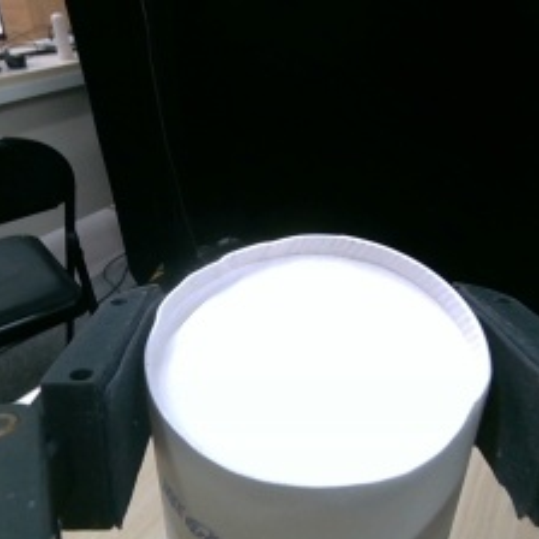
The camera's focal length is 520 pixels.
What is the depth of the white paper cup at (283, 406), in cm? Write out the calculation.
Real size ≈ 5.0 cm
Endpoints: (152, 406), (482, 406)
Apparent size = 482 − 152 = 330 px
Distance from the camera = focal length × real size ÷ apparent size = 520 × 5.0 ÷ 330 = 7.9 cm
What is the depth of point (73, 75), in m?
1.567
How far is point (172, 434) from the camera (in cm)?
7.7
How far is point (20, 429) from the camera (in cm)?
6.6
